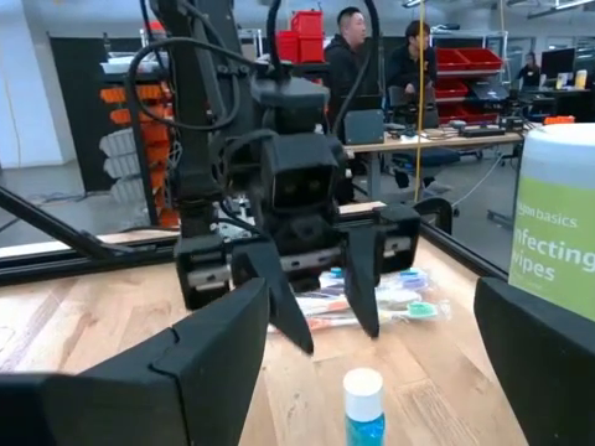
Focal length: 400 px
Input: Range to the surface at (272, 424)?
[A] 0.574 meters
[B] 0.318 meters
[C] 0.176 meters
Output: [B] 0.318 meters
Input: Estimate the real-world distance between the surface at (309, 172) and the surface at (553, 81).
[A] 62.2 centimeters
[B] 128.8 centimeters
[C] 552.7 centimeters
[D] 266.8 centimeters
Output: [C] 552.7 centimeters
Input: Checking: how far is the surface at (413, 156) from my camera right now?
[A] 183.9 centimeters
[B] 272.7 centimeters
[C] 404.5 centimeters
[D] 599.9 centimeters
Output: [B] 272.7 centimeters
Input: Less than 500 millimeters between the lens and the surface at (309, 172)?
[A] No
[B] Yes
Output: [B] Yes
